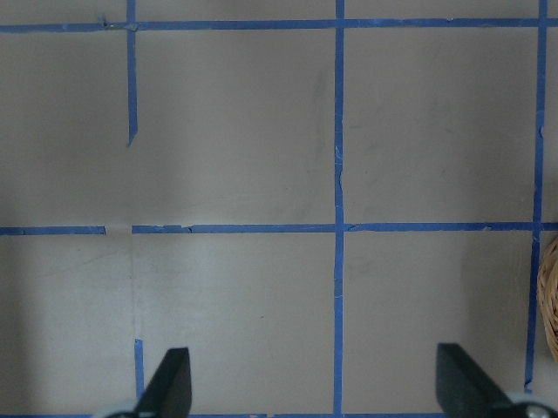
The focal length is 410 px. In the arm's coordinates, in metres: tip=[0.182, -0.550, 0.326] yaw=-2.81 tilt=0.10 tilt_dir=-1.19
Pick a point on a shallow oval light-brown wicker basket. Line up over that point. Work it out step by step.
Shallow oval light-brown wicker basket: at (543, 280)
Spot straight below the gripper: (293, 253)
Error right in the image ≈ 0.290 m
Error up in the image ≈ -0.036 m
Image right, in the arm's axes = (cos(yaw), sin(yaw)) = (cos(-2.81), sin(-2.81)) = (-0.946, -0.326)
Image up, in the arm's axes = (-sin(yaw), cos(yaw)) = (0.326, -0.946)
Move = error right × image right + error up × image up = 0.290 × (-0.946, -0.326) + (-0.036) × (0.326, -0.946) = (-0.286, -0.060) m
New position = tip + move = (0.182, -0.550) + (-0.286, -0.060) = (-0.104, -0.610) m
Distance to move = √((-0.286)² + (-0.060)²) = 0.292 m
Lined up before the move (within 0.02 m)? 0.292 ≥ 0.02, so no
